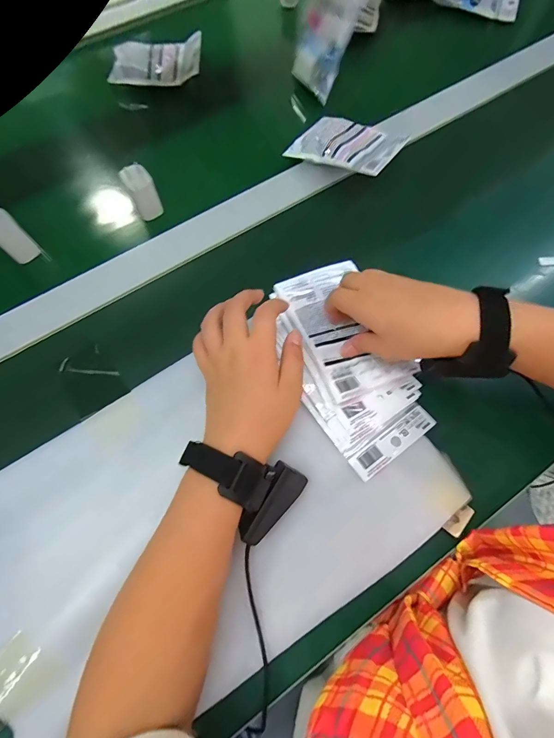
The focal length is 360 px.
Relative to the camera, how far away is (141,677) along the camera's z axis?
23.9 cm

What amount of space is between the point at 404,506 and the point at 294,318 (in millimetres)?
208

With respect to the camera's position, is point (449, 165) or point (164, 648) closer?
point (164, 648)

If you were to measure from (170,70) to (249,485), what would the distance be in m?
0.599

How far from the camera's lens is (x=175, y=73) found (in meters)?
0.529

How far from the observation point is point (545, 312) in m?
0.293

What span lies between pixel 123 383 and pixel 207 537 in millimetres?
181

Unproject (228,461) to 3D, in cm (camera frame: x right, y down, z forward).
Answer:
(-3.7, 6.9, 27.2)

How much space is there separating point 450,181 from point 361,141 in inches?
11.41

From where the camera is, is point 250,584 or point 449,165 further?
point 449,165

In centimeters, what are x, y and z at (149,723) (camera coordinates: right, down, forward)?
(-8.1, 22.6, 23.1)

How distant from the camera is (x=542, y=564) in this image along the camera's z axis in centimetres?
27.8

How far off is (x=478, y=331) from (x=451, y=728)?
23.7cm

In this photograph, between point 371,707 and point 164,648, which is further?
point 164,648

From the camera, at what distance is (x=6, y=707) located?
0.889ft

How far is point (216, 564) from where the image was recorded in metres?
0.290

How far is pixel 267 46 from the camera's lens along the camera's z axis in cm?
67.5

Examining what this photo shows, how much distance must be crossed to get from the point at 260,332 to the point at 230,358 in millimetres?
32

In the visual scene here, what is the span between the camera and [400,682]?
0.727 feet

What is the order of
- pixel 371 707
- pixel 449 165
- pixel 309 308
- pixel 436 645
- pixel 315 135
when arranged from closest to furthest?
1. pixel 371 707
2. pixel 436 645
3. pixel 309 308
4. pixel 315 135
5. pixel 449 165

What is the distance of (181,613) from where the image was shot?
0.267 m

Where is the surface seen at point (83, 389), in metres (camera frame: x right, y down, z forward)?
(-0.203, 0.022, 0.380)

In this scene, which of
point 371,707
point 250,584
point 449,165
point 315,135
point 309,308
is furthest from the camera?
point 449,165
